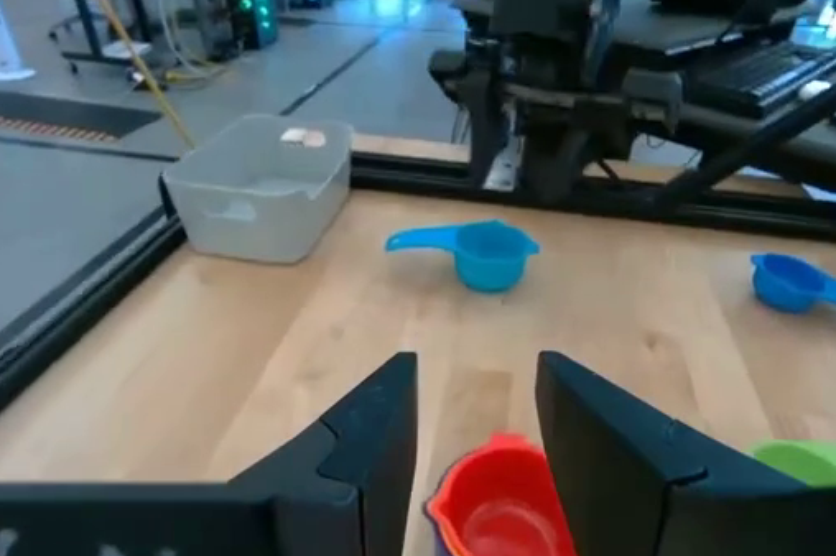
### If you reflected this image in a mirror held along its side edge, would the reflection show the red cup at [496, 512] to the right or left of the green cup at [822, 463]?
Right

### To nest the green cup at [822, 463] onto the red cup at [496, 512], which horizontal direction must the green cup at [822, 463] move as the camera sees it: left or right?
Left

